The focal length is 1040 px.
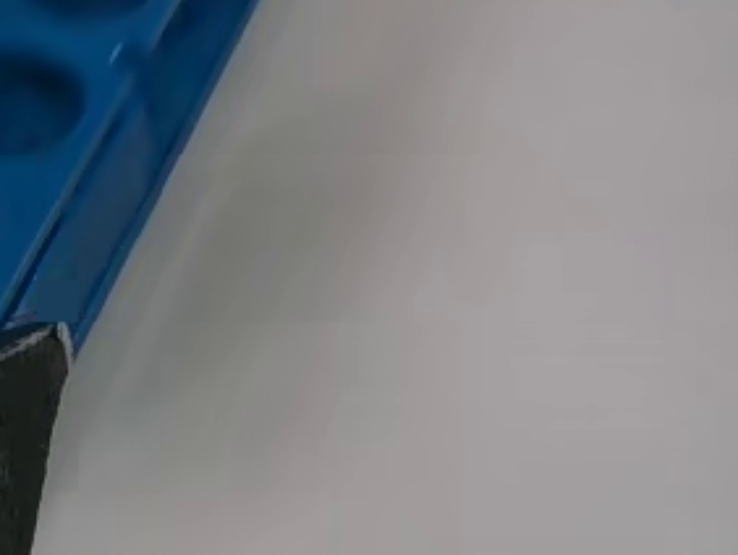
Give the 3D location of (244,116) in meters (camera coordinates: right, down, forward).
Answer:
(-0.030, -0.038, 0.246)

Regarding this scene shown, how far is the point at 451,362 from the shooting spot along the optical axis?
0.217 m

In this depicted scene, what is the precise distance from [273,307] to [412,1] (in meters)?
0.098

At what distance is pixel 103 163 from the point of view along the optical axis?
192 mm

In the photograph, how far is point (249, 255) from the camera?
226 mm

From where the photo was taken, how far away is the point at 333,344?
216 mm

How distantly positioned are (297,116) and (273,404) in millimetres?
75

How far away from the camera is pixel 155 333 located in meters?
0.214

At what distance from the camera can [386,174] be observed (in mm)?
241

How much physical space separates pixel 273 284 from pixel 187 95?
0.051 metres

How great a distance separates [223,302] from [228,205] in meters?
0.025

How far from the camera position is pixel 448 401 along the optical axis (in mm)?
212

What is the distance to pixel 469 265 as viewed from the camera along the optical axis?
230mm

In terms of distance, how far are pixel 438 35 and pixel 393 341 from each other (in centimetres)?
9.0

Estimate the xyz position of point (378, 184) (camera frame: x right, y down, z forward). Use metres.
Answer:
(0.002, -0.021, 0.239)

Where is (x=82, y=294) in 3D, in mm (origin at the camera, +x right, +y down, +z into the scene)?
(-57, 3, 205)

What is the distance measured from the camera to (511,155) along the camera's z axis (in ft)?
0.810
